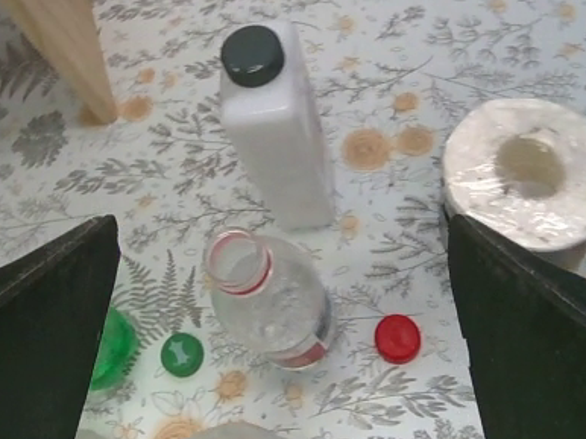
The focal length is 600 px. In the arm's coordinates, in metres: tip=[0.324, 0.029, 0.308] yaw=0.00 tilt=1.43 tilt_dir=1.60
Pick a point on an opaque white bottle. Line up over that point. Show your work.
Opaque white bottle: at (275, 123)
Spot straight below the gripper: (377, 409)
Gap right in the picture ≈ -0.035 m
Gap up in the picture ≈ 0.128 m
Picture right, in the arm's axes = (cos(yaw), sin(yaw)) = (cos(0.00), sin(0.00)) = (1.000, 0.000)
Picture up, in the arm's axes = (-sin(yaw), cos(yaw)) = (0.000, 1.000)
Move = gap right · picture right + gap up · picture up = -0.035 · (1.000, 0.000) + 0.128 · (0.000, 1.000) = (-0.035, 0.128) m
Target = tip + move = (0.324, 0.029) + (-0.035, 0.128) = (0.289, 0.157) m
Distance to move = √((-0.035)² + 0.128²) = 0.133 m
Lined up before moving (within 0.02 m)? 0.133 ≥ 0.02, so no
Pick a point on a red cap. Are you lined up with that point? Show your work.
Red cap: at (398, 339)
Spot straight below the gripper: (377, 409)
Gap right in the picture ≈ 0.018 m
Gap up in the picture ≈ 0.043 m
Picture right, in the arm's axes = (cos(yaw), sin(yaw)) = (cos(0.00), sin(0.00)) = (1.000, 0.000)
Picture up, in the arm's axes = (-sin(yaw), cos(yaw)) = (0.000, 1.000)
Move = gap right · picture right + gap up · picture up = 0.018 · (1.000, 0.000) + 0.043 · (0.000, 1.000) = (0.018, 0.043) m
Target = tip + move = (0.324, 0.029) + (0.018, 0.043) = (0.342, 0.072) m
Distance to move = √(0.018² + 0.043²) = 0.047 m
Lined up (within 0.02 m)? 0.047 ≥ 0.02, so no
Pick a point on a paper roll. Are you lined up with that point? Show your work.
Paper roll: at (530, 172)
Spot straight below the gripper: (377, 409)
Gap right in the picture ≈ 0.106 m
Gap up in the picture ≈ 0.110 m
Picture right, in the arm's axes = (cos(yaw), sin(yaw)) = (cos(0.00), sin(0.00)) = (1.000, 0.000)
Picture up, in the arm's axes = (-sin(yaw), cos(yaw)) = (0.000, 1.000)
Move = gap right · picture right + gap up · picture up = 0.106 · (1.000, 0.000) + 0.110 · (0.000, 1.000) = (0.106, 0.110) m
Target = tip + move = (0.324, 0.029) + (0.106, 0.110) = (0.430, 0.139) m
Distance to move = √(0.106² + 0.110²) = 0.153 m
Lined up (within 0.02 m)? 0.153 ≥ 0.02, so no
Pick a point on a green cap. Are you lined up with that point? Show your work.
Green cap: at (182, 354)
Spot straight below the gripper: (377, 409)
Gap right in the picture ≈ -0.135 m
Gap up in the picture ≈ 0.038 m
Picture right, in the arm's axes = (cos(yaw), sin(yaw)) = (cos(0.00), sin(0.00)) = (1.000, 0.000)
Picture up, in the arm's axes = (-sin(yaw), cos(yaw)) = (0.000, 1.000)
Move = gap right · picture right + gap up · picture up = -0.135 · (1.000, 0.000) + 0.038 · (0.000, 1.000) = (-0.135, 0.038) m
Target = tip + move = (0.324, 0.029) + (-0.135, 0.038) = (0.189, 0.067) m
Distance to move = √((-0.135)² + 0.038²) = 0.140 m
Lined up (within 0.02 m)? 0.140 ≥ 0.02, so no
